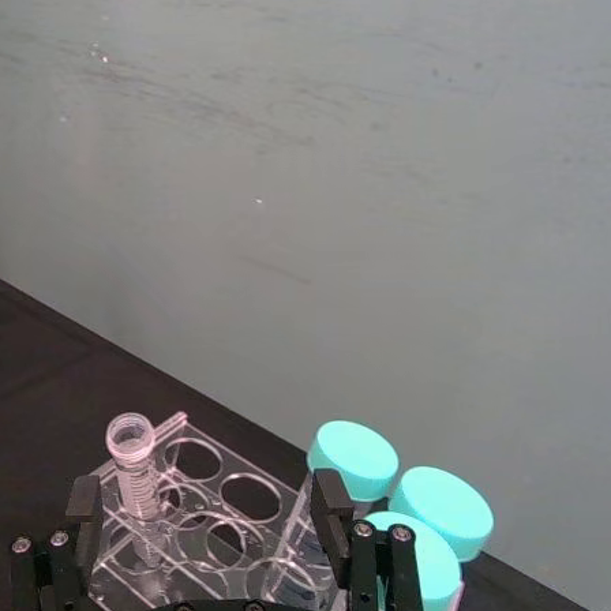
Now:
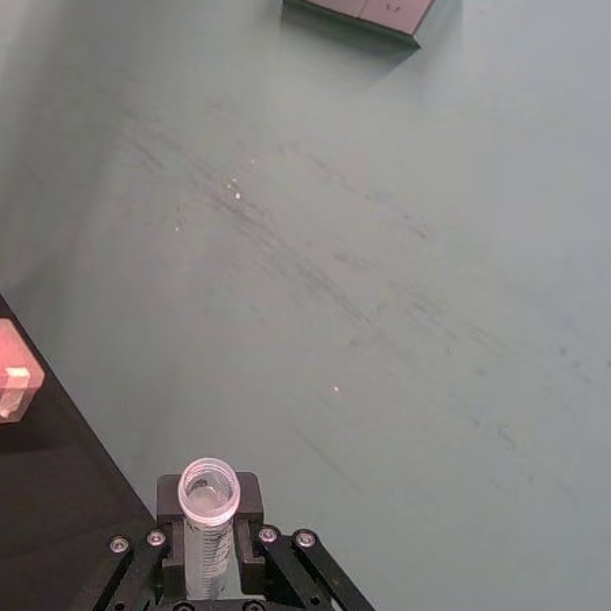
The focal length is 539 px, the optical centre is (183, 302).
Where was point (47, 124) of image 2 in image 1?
out of view
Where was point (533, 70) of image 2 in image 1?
out of view
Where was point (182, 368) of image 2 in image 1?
[121, 248]
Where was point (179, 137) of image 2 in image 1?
[28, 25]
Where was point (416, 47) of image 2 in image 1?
out of view
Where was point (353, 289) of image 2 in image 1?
[241, 101]
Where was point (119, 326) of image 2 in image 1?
[50, 237]
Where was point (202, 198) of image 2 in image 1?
[74, 77]
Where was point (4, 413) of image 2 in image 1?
out of view
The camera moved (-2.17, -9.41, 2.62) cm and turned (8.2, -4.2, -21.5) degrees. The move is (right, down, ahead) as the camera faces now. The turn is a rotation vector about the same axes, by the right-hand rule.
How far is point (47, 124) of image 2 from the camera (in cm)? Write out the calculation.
Same point in image 1: out of view, so can't triangulate
Depth ≈ 121.2 cm
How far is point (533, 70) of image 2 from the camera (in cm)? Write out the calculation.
Same point in image 1: out of view, so can't triangulate
Depth ≈ 59.3 cm
